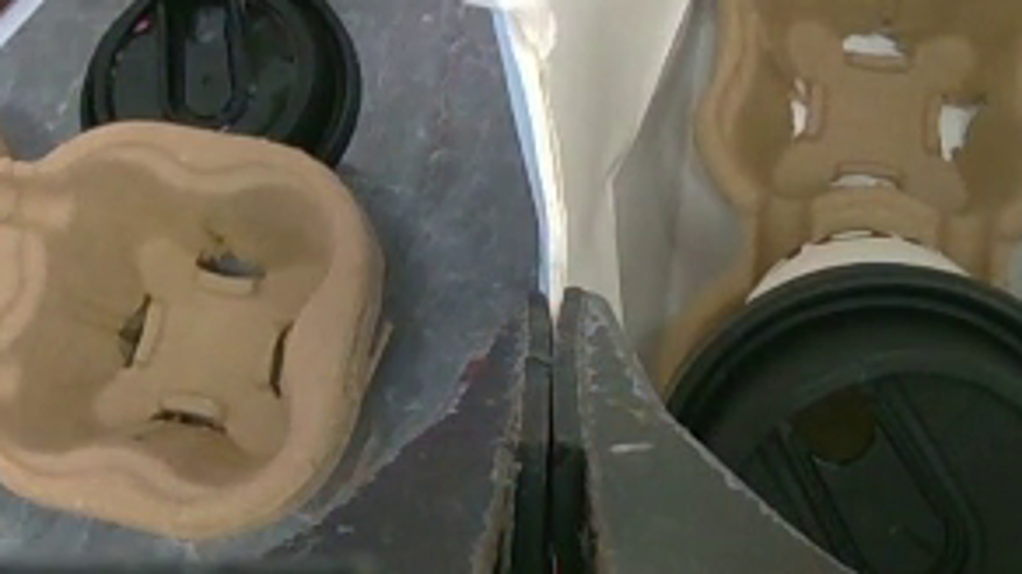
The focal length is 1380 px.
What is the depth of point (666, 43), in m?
0.37
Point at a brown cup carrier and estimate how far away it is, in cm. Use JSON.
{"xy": [134, 313], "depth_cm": 40.0}
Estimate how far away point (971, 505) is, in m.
0.24
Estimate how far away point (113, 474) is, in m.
0.35
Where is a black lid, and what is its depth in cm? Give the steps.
Pixel: (236, 50)
Opposite edges: (108, 38), (357, 74)
Size in the image = √((357 - 108)² + (74 - 38)²) = 252 px
Physical size ≈ 8.1 cm
Distance from the camera = focal length · physical size / size in the image = 1380 · 8.1 / 252 = 44.4 cm
